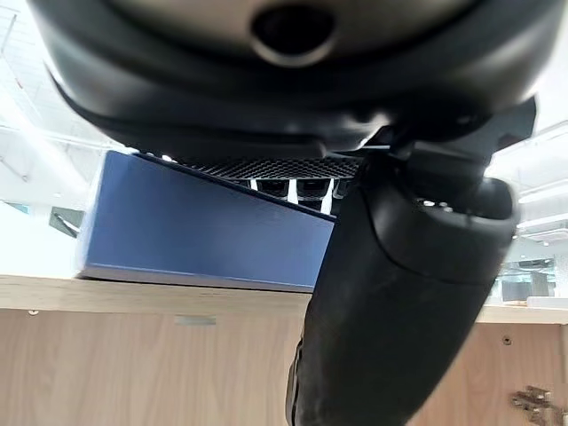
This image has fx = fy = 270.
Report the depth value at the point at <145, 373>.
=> 23.1 centimetres
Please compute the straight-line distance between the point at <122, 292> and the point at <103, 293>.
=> 0.7 centimetres
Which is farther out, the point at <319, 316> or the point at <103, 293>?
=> The point at <103, 293>
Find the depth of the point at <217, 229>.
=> 10.0 centimetres
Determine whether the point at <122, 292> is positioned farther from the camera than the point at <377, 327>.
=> Yes
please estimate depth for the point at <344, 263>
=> 6.7 centimetres
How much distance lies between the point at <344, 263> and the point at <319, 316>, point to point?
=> 2.2 centimetres
